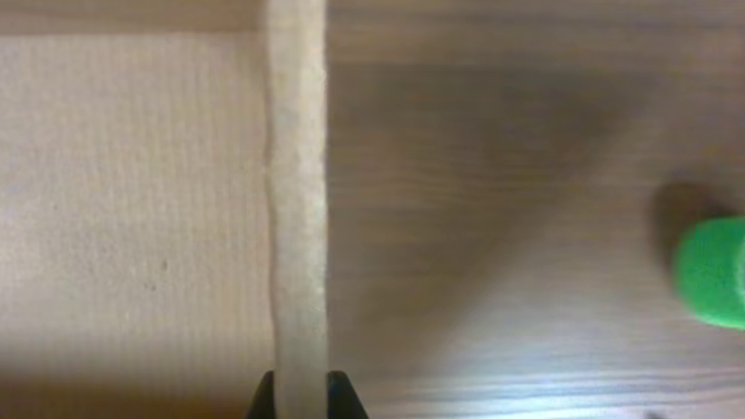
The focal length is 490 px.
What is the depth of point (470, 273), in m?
0.363
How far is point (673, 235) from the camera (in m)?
0.396
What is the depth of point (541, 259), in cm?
37.4
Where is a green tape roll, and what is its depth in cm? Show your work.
Location: (733, 258)
Endpoints: (732, 217), (732, 327)
Size in pixels = 327 - 217 = 110 px
True size ≈ 8.4 cm
Depth = focal length × true size / size in pixels = 490 × 8.4 / 110 = 37.4 cm
